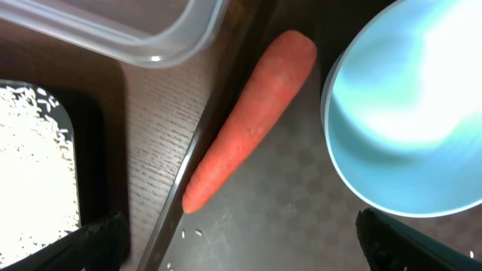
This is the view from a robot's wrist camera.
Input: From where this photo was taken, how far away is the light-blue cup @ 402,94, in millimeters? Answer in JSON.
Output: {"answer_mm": 165}
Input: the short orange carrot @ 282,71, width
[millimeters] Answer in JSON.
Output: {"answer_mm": 24}
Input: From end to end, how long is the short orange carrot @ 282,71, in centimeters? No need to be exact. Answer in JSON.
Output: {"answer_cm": 14}
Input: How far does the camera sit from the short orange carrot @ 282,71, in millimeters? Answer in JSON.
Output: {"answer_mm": 136}
